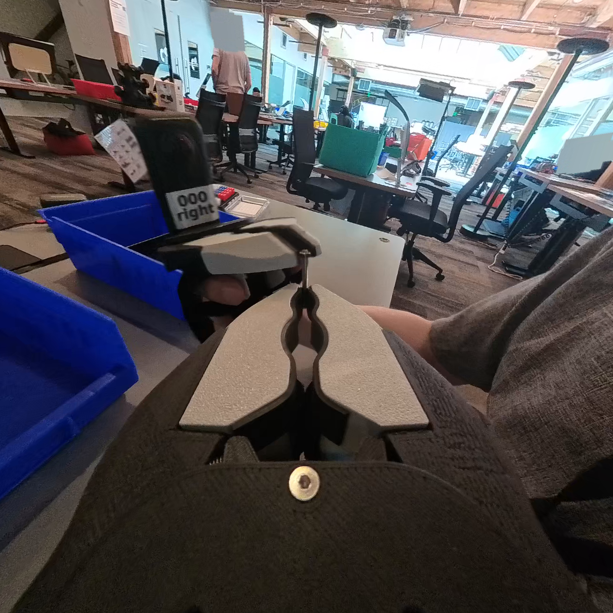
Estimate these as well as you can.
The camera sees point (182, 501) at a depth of 4.7 cm.
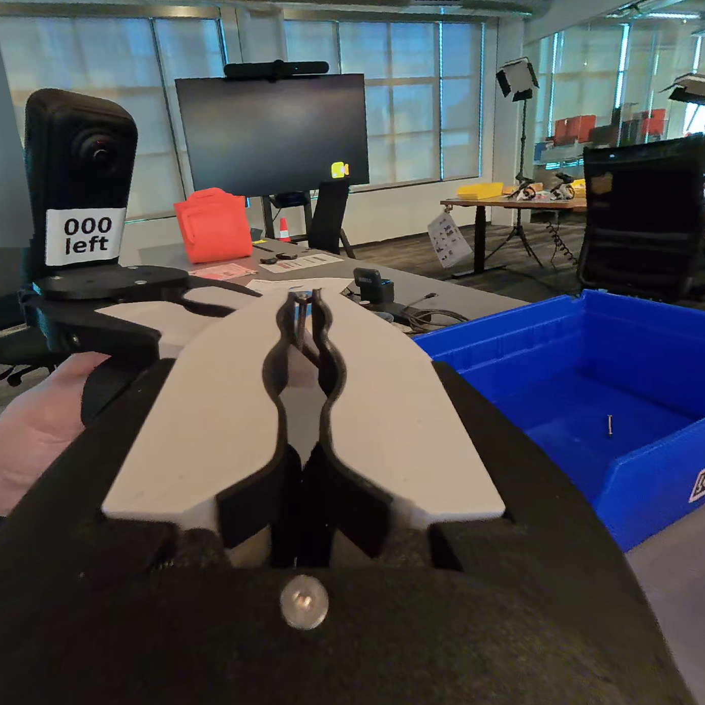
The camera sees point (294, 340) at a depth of 14.1 cm.
